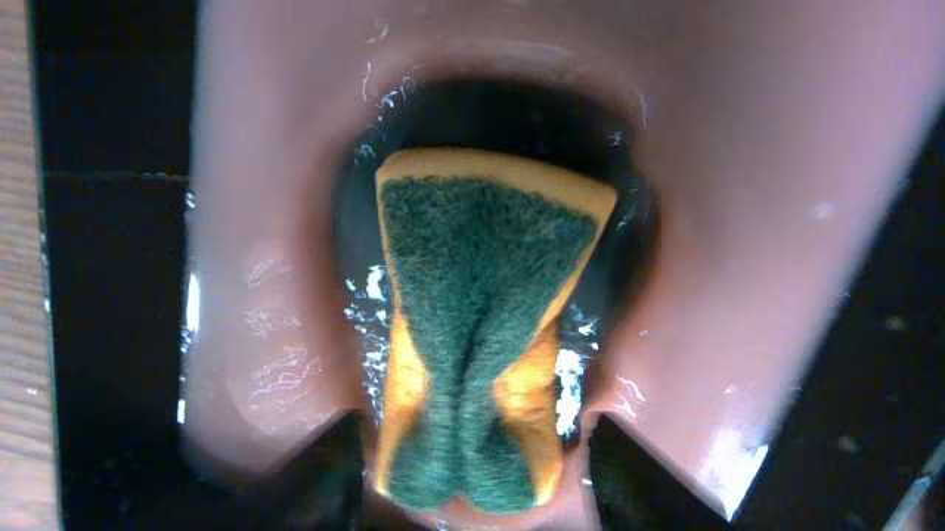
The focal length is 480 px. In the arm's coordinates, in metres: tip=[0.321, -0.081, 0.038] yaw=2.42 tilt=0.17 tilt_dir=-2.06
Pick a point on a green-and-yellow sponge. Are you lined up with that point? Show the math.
Green-and-yellow sponge: pixel (480, 325)
Going straight down, the gripper lands at: (475, 403)
Gap right in the image ≈ 0.001 m
Gap up in the image ≈ 0.019 m
Image right, in the arm's axes = (cos(yaw), sin(yaw)) = (cos(2.42), sin(2.42)) = (-0.751, 0.661)
Image up, in the arm's axes = (-sin(yaw), cos(yaw)) = (-0.661, -0.751)
Move = gap right × image right + gap up × image up = 0.001 × (-0.751, 0.661) + 0.019 × (-0.661, -0.751) = (-0.013, -0.014) m
Goal = tip + move = (0.321, -0.081) + (-0.013, -0.014) = (0.308, -0.095) m
Length of the move = √((-0.013)² + (-0.014)²) = 0.019 m
Lined up (within 0.02 m)? 0.019 < 0.02, so yes
